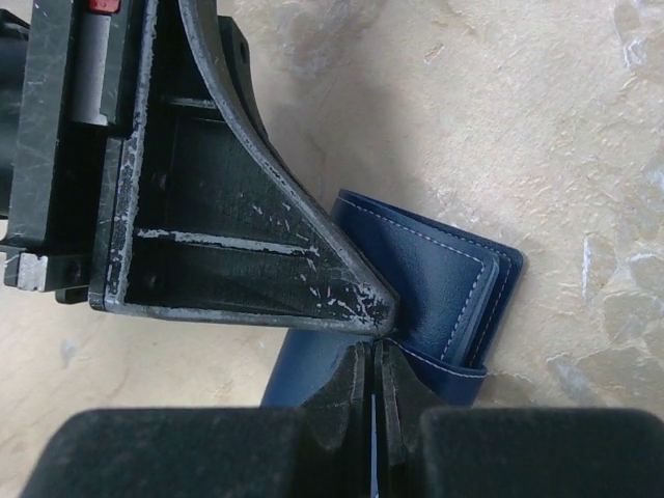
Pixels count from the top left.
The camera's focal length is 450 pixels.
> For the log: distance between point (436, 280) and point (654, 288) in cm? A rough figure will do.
7 cm
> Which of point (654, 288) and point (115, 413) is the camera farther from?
point (654, 288)
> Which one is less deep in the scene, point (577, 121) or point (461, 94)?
point (577, 121)
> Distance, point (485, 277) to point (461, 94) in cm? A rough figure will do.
8 cm
